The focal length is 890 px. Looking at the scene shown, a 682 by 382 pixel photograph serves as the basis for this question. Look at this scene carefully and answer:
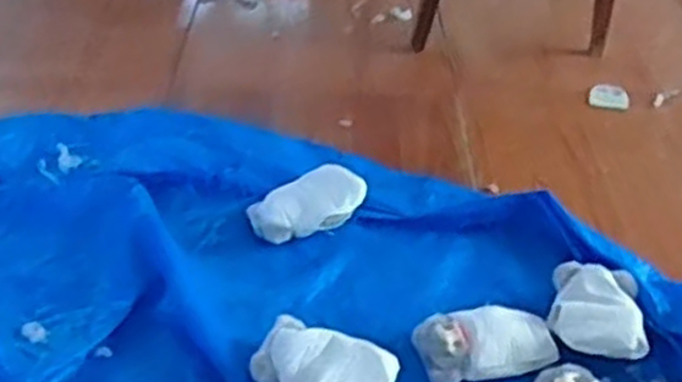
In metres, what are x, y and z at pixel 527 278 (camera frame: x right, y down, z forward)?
(0.273, 0.129, 1.306)

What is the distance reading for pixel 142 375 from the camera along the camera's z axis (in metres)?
1.163

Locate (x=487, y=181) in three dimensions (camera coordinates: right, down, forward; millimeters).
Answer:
(254, -17, 1553)

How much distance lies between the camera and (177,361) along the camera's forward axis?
3.864 ft

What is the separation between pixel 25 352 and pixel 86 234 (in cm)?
25.5

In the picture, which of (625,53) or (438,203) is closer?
(438,203)

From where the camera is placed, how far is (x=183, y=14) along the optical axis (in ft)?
6.776

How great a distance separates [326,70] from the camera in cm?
188.5

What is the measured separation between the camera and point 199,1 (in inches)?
82.85

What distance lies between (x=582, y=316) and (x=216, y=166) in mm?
651

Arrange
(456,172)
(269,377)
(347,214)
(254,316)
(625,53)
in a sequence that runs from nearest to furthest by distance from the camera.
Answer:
(269,377), (254,316), (347,214), (456,172), (625,53)

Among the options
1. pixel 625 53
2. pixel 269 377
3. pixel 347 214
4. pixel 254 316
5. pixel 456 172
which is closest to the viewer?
pixel 269 377

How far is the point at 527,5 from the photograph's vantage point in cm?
212.5

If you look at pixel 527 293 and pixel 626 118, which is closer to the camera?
pixel 527 293

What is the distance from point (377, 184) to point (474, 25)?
0.690 m

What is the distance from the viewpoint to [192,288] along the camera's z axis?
4.178 ft

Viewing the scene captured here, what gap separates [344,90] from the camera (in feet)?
6.056

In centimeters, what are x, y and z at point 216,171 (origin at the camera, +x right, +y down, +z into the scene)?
(-21.0, -3.3, 148.9)

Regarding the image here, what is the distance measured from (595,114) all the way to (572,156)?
7.63 inches

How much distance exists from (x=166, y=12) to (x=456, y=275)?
1092 mm

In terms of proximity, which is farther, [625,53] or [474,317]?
[625,53]

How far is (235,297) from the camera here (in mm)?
1277

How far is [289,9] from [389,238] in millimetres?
786
